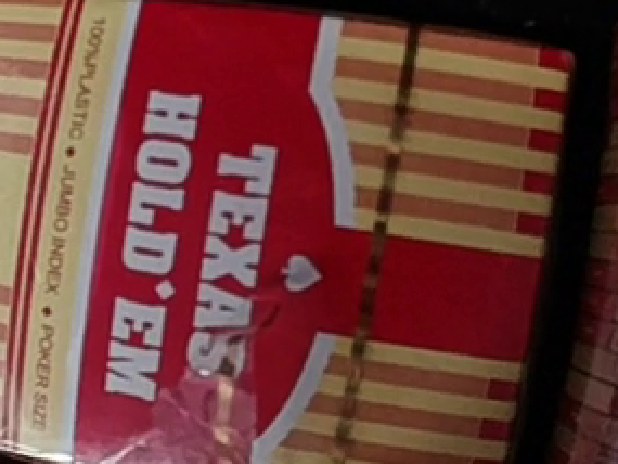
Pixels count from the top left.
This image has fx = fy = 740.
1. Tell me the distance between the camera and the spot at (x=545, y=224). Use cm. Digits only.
8.5
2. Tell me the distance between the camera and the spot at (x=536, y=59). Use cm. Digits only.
8.5
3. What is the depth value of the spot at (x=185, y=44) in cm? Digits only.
9.1
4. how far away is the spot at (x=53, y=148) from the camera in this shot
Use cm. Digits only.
9.3
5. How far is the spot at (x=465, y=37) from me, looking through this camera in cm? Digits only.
8.6
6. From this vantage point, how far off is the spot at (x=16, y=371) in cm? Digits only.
9.4
